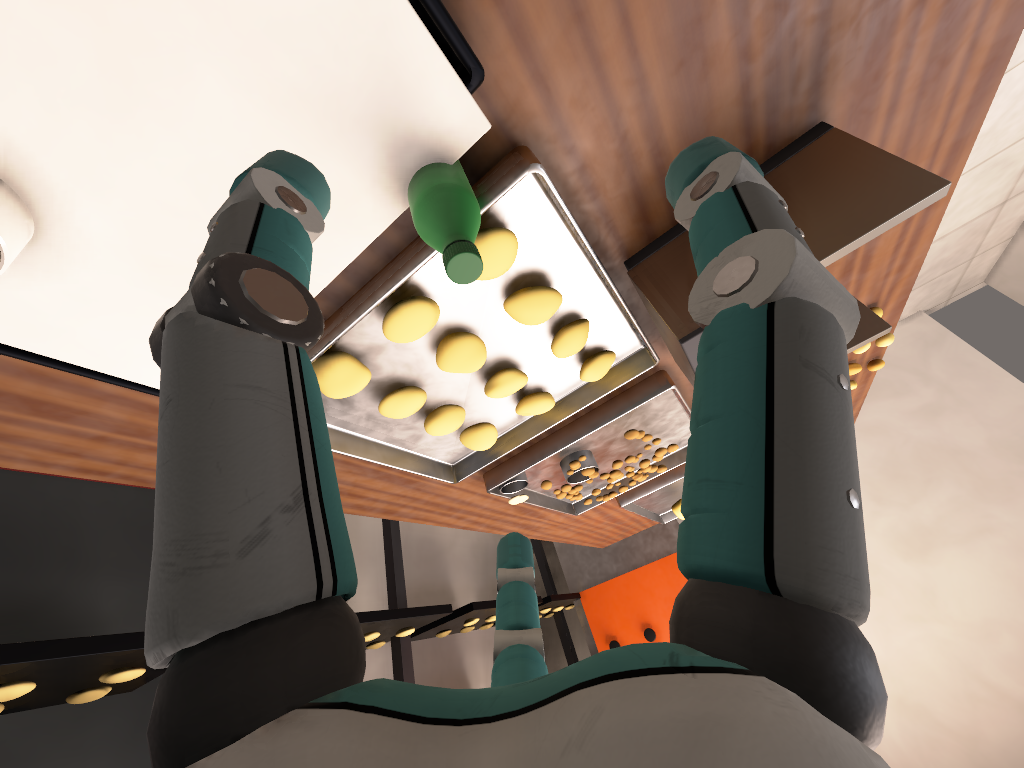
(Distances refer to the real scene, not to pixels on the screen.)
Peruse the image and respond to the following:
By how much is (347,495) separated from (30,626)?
1092mm

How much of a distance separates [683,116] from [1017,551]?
11.407 feet

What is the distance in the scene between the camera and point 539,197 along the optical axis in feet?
1.539

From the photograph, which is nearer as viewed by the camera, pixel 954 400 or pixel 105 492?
pixel 105 492

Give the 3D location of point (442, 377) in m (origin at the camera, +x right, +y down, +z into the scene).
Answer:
(-0.126, -0.012, 0.682)

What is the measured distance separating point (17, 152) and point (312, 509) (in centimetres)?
45.8

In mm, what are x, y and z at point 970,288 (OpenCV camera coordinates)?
(3395, -707, 2790)

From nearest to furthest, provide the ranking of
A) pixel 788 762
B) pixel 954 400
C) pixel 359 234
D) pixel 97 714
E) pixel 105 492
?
pixel 788 762, pixel 359 234, pixel 97 714, pixel 105 492, pixel 954 400

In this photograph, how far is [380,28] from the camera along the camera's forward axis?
0.929 ft

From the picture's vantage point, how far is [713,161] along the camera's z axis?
0.083 metres

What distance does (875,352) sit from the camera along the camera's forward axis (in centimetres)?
116.0

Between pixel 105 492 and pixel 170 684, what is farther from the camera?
pixel 105 492

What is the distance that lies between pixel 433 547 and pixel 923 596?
3078 mm

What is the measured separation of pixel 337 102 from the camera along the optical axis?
0.309 metres

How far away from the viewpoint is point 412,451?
84.9 centimetres

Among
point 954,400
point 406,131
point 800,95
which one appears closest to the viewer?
point 406,131

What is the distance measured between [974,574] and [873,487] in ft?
1.994

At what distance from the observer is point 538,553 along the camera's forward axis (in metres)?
2.994

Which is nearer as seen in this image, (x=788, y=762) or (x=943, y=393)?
(x=788, y=762)

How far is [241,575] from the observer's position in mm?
37

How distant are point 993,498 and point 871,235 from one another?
128.98 inches

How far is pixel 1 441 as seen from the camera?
535mm

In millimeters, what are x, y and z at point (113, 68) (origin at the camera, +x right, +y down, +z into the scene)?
(-277, -219, 262)
